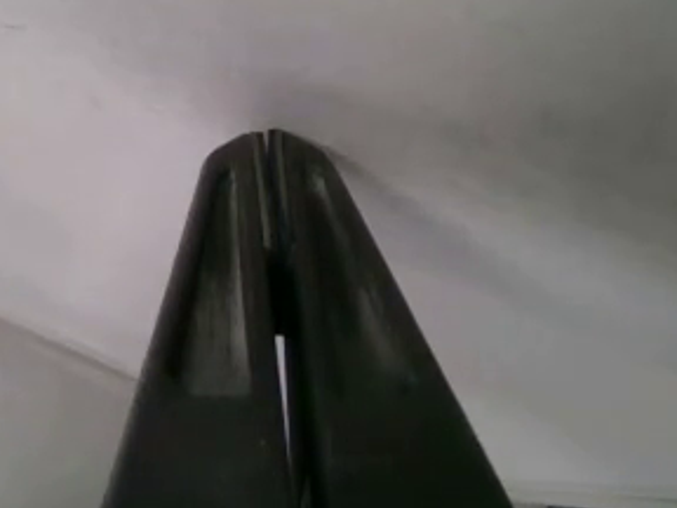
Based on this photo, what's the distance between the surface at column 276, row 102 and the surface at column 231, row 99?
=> 1.3 centimeters
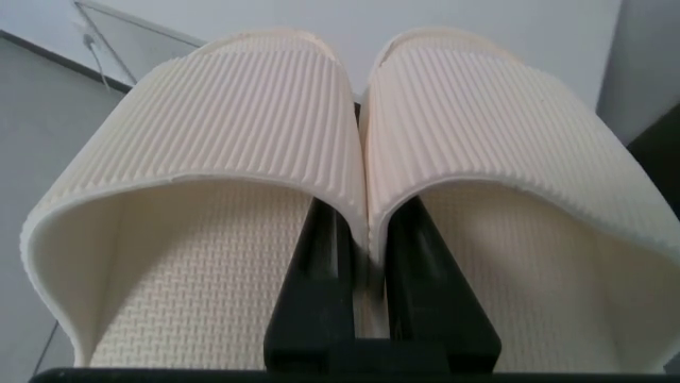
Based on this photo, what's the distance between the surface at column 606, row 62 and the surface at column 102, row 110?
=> 157.5 centimeters
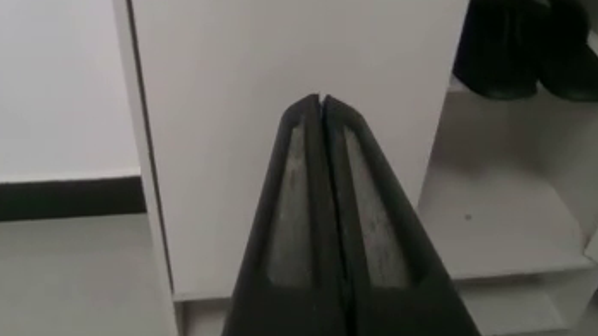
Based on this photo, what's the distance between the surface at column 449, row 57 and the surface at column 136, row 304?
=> 51.8 centimeters
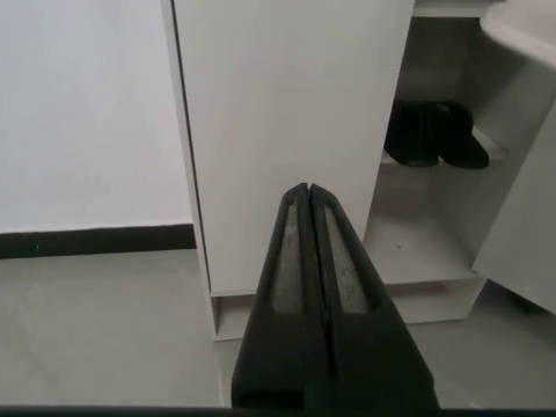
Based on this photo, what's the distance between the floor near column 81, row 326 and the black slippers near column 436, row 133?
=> 72.7 centimeters
